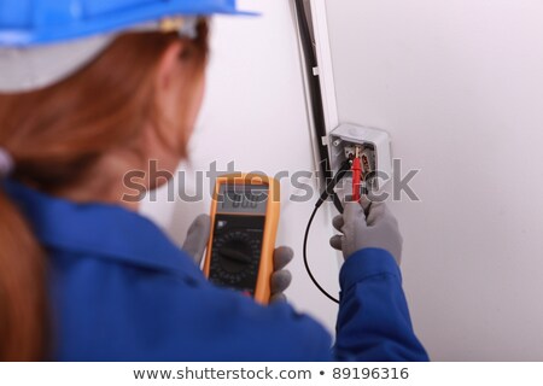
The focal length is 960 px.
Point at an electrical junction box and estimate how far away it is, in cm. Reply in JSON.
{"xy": [368, 151], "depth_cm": 148.7}
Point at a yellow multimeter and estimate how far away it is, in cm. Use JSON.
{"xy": [244, 234], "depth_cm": 131.1}
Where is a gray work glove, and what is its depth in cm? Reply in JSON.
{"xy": [279, 256], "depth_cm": 130.7}
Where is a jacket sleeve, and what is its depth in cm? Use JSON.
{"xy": [374, 311], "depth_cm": 116.0}
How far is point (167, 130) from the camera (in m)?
1.018
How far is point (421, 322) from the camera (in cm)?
162.3
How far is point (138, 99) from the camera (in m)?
0.955
